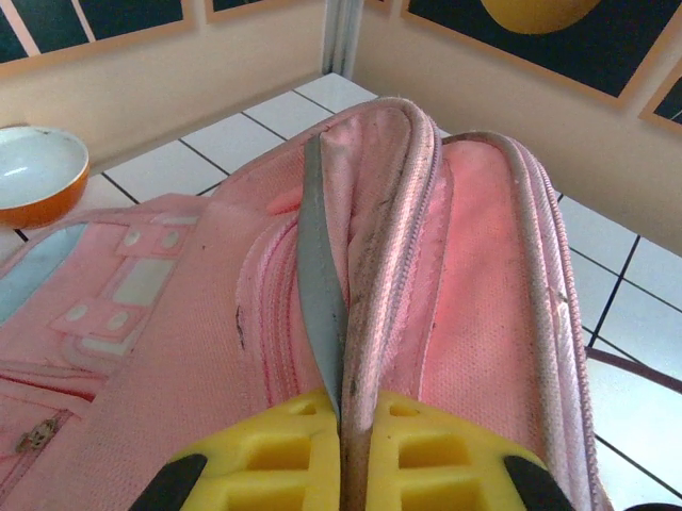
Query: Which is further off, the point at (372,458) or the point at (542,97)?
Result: The point at (542,97).
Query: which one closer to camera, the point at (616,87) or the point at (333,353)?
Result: The point at (333,353).
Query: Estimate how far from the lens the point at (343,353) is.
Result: 8.7 centimetres.
